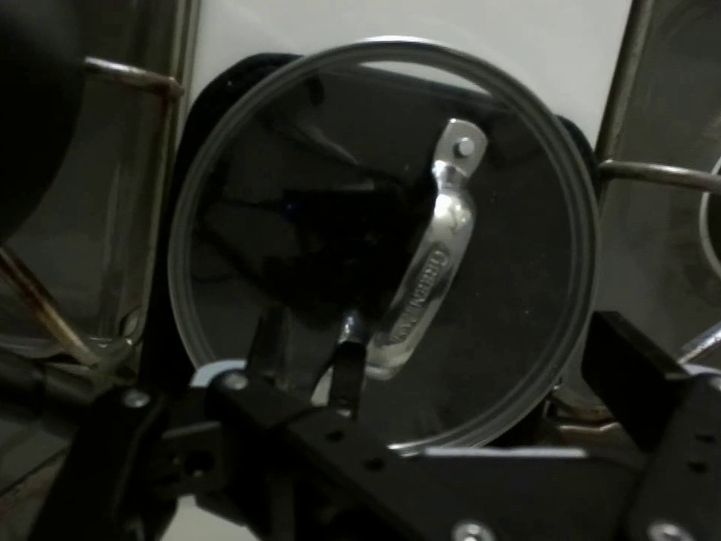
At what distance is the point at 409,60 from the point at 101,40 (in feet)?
0.384

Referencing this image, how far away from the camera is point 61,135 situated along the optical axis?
0.496ft

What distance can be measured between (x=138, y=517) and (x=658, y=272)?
0.841 feet

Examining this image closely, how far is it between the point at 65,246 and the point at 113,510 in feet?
0.569

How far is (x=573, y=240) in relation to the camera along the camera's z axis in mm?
231

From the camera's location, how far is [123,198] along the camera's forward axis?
8.67 inches

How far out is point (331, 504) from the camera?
0.083 metres

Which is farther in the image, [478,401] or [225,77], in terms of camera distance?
[478,401]

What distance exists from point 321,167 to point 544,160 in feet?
0.291

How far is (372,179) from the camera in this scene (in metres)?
0.214

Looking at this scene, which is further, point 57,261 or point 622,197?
point 622,197

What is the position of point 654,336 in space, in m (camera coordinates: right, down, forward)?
(0.140, 0.032, 0.272)

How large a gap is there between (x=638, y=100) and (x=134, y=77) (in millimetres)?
203

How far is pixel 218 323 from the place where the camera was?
214 millimetres

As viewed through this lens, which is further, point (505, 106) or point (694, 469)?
point (505, 106)

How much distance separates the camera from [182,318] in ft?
0.682

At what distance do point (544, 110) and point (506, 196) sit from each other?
0.035 m

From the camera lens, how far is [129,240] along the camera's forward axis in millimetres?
222

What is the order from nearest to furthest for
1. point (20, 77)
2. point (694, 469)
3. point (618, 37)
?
1. point (694, 469)
2. point (20, 77)
3. point (618, 37)

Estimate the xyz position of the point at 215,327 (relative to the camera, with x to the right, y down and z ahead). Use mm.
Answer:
(-57, 22, 214)

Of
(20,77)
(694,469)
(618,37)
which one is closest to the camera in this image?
(694,469)

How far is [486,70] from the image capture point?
0.209 m

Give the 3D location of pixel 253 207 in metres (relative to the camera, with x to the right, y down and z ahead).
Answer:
(-0.041, -0.024, 0.209)
